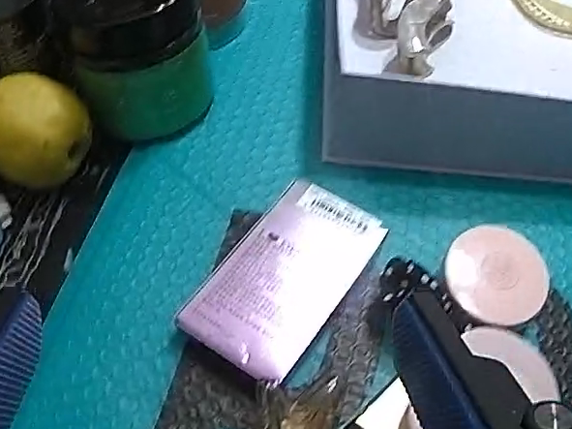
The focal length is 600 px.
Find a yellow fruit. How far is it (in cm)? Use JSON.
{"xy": [30, 129], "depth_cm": 26.7}
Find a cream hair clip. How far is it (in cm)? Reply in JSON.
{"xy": [546, 5], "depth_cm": 36.4}
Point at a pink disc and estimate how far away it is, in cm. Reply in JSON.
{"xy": [496, 274], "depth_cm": 22.7}
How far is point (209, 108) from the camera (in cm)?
32.8
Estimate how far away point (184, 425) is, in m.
0.211
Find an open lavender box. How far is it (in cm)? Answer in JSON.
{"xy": [503, 144], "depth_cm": 27.1}
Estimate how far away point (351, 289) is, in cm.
25.1
